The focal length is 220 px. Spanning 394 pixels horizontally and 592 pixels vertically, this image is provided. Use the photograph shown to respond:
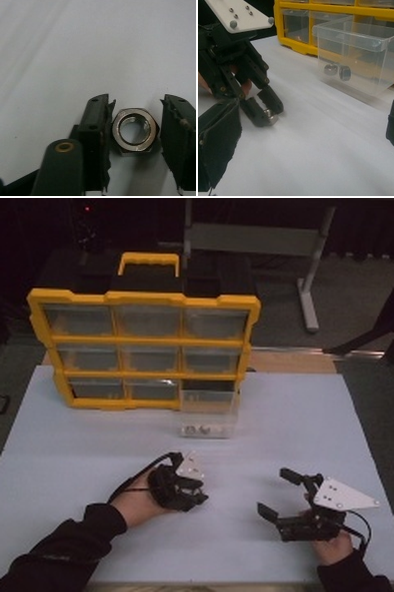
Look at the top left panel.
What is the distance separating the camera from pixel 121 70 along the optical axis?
0.125 meters

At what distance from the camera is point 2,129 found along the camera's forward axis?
0.378ft

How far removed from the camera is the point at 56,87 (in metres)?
0.123

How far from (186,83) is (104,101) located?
56 millimetres

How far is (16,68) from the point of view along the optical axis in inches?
5.09

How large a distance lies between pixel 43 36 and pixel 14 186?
0.319 feet

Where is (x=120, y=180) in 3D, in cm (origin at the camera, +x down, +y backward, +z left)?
(3.9, -10.1, -1.1)

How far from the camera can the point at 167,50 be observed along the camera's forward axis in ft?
0.420

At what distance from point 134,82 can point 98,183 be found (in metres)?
0.063

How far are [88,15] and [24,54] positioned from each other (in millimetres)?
47

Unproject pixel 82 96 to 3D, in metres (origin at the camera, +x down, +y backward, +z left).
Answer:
(-0.001, -0.120, 0.008)

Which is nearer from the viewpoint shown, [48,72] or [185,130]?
[185,130]

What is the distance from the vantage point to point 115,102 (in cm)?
11.7

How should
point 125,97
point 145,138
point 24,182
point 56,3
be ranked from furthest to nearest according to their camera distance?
point 56,3, point 125,97, point 145,138, point 24,182

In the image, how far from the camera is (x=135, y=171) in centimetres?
10.2

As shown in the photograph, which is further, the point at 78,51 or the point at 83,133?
the point at 78,51

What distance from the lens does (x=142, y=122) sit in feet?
0.314

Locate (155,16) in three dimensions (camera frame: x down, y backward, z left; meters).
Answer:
(-0.052, -0.139, -0.037)

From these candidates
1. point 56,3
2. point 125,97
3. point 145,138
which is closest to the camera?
point 145,138

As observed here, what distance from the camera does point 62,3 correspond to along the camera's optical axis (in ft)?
0.482

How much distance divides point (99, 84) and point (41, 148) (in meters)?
0.045

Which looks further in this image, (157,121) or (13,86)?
(13,86)
